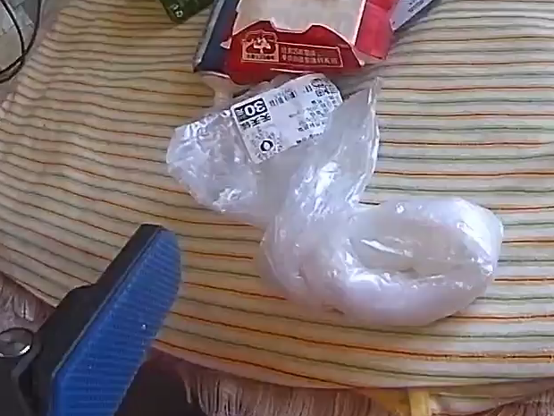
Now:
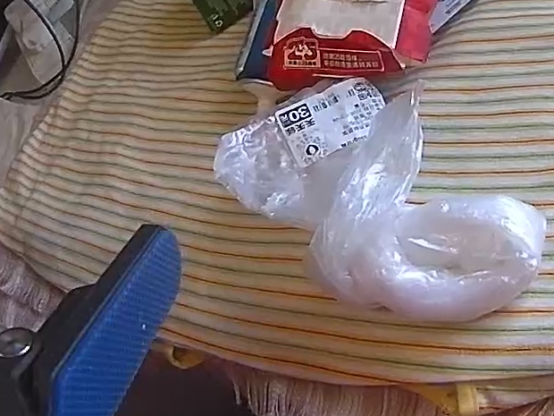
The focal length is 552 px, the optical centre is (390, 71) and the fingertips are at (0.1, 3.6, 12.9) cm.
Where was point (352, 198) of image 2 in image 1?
[305, 197]
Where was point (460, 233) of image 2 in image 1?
[415, 235]
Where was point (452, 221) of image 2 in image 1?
[407, 223]
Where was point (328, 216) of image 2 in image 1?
[280, 214]
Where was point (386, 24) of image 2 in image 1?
[347, 20]
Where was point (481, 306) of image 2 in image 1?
[434, 311]
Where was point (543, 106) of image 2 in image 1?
[504, 108]
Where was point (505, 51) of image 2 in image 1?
[467, 51]
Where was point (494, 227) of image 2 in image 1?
[449, 231]
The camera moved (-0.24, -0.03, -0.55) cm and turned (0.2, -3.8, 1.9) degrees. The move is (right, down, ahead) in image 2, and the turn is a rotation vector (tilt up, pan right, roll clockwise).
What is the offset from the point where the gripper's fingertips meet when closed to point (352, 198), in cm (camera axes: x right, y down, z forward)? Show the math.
Same point in image 1: (305, 197)
Lens distortion: small
Corrected for the turn = (305, 197) rotated by (-0.2, 3.8, -1.9) degrees = (346, 200)
Parallax in x = 346 - 352 = -6 px, too small to triangulate
Depth ≈ 23.2 cm
Right of the camera = (x - centre x) * depth / focal length = (352 - 390) * 23.2 / 552 = -1.6 cm
Down from the camera = (y - centre y) * depth / focal length = (198 - 71) * 23.2 / 552 = 5.3 cm
Offset = (right, down, depth) - fingertips = (-1.6, 5.3, 23.2) - (0.1, 3.6, 12.9) = (-1.7, 1.7, 10.3) cm
Between the fingers? no
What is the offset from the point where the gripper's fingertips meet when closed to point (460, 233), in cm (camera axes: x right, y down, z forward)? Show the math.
Same point in image 1: (415, 235)
Lens distortion: small
Corrected for the turn = (415, 235) rotated by (-0.2, 3.8, -1.9) degrees = (457, 236)
Parallax in x = 457 - 460 = -3 px, too small to triangulate
Depth ≈ 22.2 cm
Right of the camera ≈ 2.9 cm
Down from the camera ≈ 6.7 cm
Offset = (right, down, depth) - fingertips = (2.9, 6.7, 22.2) - (0.1, 3.6, 12.9) = (2.8, 3.1, 9.3) cm
Between the fingers? no
